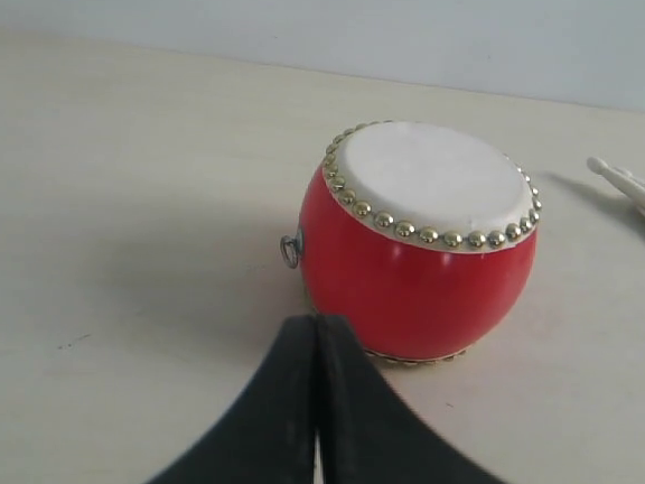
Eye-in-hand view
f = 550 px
What's the depth to the surface at (193,422), in millimetres? Tell me briefly. The depth at the surface at (193,422) is 286 mm.
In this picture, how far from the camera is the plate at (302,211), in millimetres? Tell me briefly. The camera can't see the plate from here.
